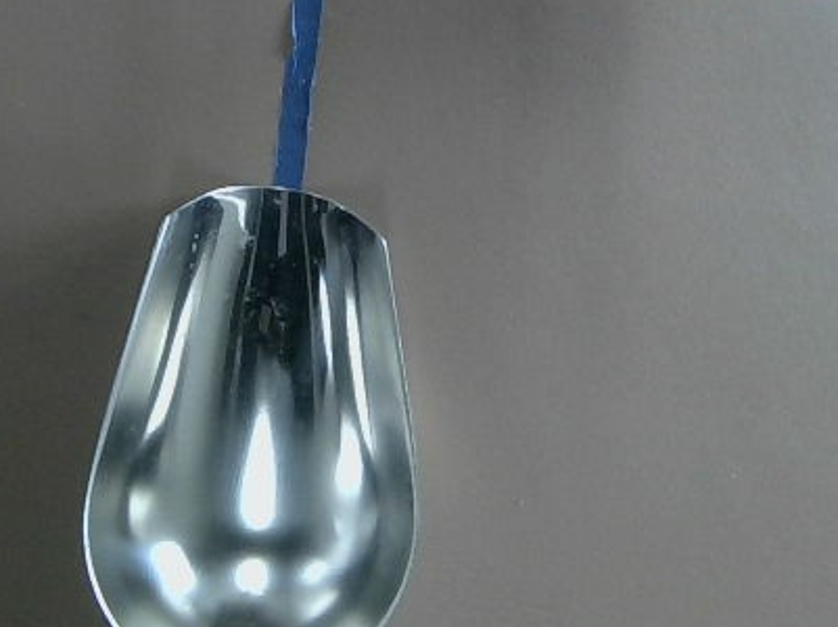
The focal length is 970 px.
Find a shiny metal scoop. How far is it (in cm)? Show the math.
Position in the image: (251, 521)
Opposite edges: (105, 418), (412, 484)
Apparent size = √((412 - 105)² + (484 - 418)²) = 314 px
Physical size ≈ 9.7 cm
Distance from the camera = focal length × physical size / apparent size = 970 × 9.7 / 314 = 30.0 cm
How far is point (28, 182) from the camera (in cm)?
31.7
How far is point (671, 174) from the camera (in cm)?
32.7
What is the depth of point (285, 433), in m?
0.298
